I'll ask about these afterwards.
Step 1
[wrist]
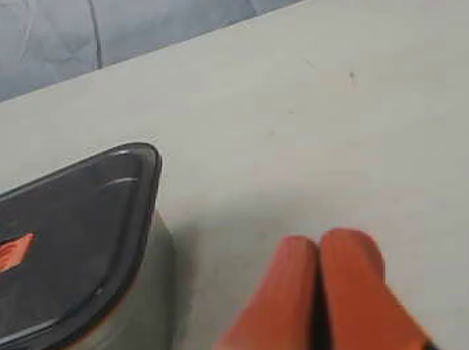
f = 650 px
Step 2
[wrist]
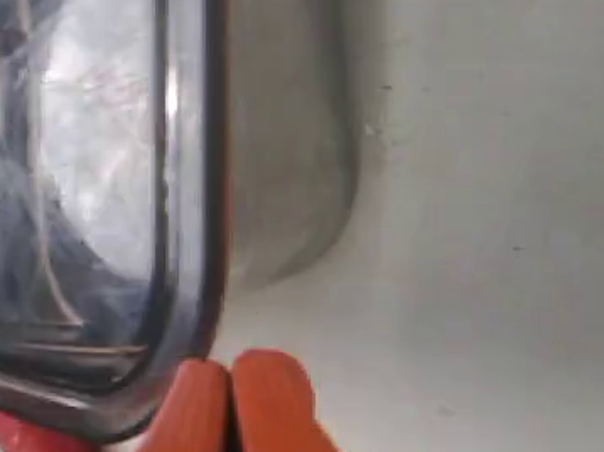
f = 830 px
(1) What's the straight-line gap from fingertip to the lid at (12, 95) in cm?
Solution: 9.7 cm
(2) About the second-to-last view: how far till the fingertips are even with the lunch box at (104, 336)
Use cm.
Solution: 15.7 cm
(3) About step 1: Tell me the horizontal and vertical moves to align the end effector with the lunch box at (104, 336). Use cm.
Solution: 10.1 cm left; 13.9 cm down
